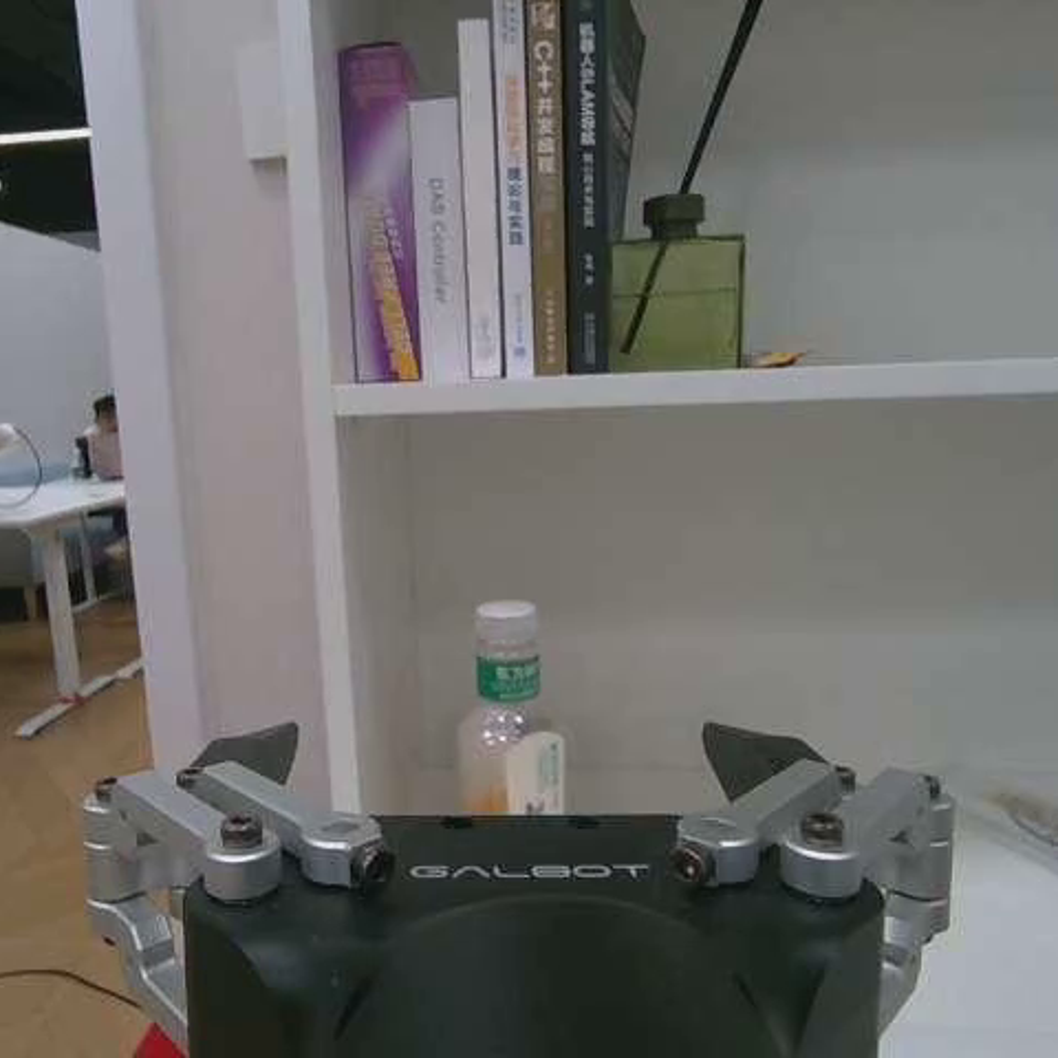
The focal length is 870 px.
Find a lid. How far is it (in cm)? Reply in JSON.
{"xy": [510, 618], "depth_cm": 53.7}
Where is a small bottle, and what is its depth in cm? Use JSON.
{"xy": [510, 761], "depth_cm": 53.6}
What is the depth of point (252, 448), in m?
0.775
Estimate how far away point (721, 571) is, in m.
0.737
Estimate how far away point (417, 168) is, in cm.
53.1
